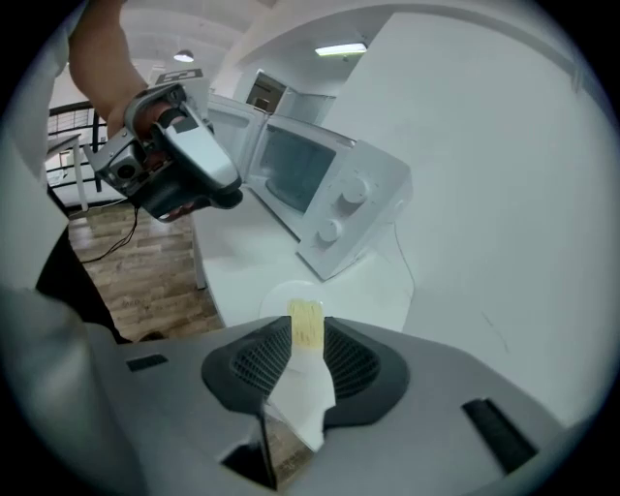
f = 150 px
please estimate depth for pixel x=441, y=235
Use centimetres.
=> 42.8 cm.
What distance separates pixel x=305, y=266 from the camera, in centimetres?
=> 32.4 cm.
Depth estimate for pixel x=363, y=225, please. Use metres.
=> 0.216 m.
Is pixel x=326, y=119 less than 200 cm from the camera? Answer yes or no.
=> Yes.
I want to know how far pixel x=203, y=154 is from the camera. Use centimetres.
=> 8.8 cm.
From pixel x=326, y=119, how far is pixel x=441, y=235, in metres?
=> 0.805 m.
